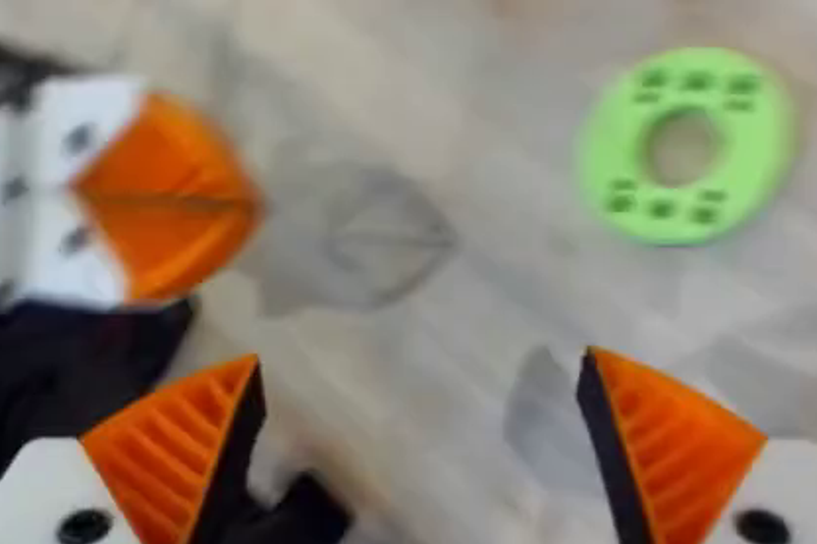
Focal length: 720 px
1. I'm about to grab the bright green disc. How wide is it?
about 3.4 inches
